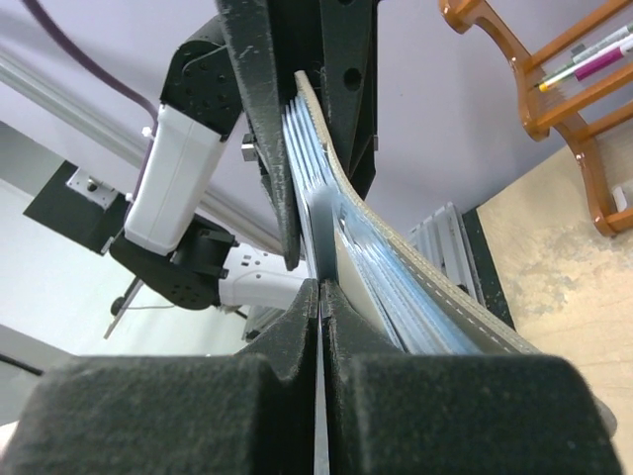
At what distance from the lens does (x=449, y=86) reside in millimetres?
583

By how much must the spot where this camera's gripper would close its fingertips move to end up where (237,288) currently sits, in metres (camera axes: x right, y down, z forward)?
(-0.097, 0.037, 0.297)

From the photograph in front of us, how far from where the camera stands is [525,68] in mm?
448

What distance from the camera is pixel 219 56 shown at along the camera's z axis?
0.26 metres

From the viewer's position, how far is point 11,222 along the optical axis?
253.3cm

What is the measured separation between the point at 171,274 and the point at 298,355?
38.6 centimetres

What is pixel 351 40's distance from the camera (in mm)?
163

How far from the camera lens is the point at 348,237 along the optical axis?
0.433 feet

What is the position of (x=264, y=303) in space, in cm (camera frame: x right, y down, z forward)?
(-7.0, 7.2, 46.3)

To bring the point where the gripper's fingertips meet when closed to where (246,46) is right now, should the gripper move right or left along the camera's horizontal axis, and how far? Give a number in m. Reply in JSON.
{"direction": "left", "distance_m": 0.032}

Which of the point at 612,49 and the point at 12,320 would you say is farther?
the point at 12,320

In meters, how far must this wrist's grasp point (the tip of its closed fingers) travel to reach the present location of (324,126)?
0.06

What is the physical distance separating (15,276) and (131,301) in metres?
1.81

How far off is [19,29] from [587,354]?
872 millimetres

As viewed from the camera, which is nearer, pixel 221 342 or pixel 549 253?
pixel 549 253

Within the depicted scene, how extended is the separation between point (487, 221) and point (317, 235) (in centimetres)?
56.2

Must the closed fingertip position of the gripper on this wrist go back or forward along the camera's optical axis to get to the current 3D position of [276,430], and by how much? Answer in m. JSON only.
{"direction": "back", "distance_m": 0.104}

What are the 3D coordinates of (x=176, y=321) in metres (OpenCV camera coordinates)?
(-1.070, 0.572, 2.827)

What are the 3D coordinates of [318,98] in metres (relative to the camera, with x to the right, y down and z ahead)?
(-0.002, -0.068, 0.183)

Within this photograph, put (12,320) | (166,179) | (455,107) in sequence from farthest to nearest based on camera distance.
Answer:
(12,320), (455,107), (166,179)

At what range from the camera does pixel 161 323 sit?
2.76 metres

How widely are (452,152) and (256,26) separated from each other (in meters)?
0.55

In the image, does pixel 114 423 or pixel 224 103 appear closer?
pixel 114 423

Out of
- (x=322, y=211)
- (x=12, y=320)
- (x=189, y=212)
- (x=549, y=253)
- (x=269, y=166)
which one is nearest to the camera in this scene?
(x=322, y=211)

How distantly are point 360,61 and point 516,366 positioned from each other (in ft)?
0.52

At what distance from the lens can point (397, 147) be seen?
662mm

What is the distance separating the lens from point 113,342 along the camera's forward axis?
251.9cm
